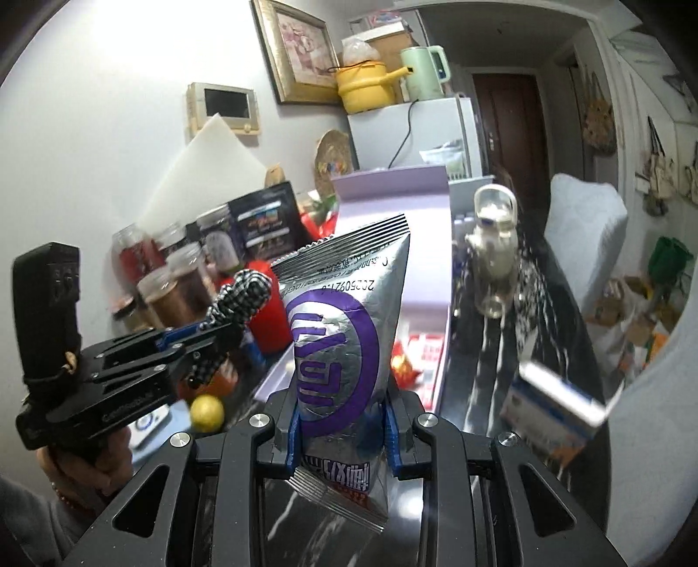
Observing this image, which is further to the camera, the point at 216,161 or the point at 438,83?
the point at 438,83

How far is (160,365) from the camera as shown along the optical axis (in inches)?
4.55

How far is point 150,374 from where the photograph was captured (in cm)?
10.3

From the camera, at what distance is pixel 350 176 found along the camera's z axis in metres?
0.48

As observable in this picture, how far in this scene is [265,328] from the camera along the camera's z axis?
45.2 cm

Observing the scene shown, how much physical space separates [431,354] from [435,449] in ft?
1.09

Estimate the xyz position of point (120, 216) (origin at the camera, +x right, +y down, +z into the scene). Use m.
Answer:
(-0.431, -0.155, 0.367)

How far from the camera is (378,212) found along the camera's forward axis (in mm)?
489

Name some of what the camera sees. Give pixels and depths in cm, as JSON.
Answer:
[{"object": "white fridge", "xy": [414, 131], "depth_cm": 86.6}, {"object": "purple logo", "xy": [340, 332], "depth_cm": 8.1}, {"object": "small white teapot", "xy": [494, 244], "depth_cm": 45.5}, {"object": "blue-and-white carton", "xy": [553, 406], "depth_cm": 18.6}, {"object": "lemon", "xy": [207, 412], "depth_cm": 32.3}]

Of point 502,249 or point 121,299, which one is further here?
point 502,249

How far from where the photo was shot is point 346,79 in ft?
2.62

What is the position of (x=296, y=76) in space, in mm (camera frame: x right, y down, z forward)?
(-161, -755, 677)

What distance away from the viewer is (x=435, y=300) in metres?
0.40

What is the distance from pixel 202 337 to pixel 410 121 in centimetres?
104.5

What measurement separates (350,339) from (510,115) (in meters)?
4.00

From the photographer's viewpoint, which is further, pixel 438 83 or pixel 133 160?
pixel 438 83

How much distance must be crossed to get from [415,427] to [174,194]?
0.59 metres

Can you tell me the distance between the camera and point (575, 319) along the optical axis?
353mm
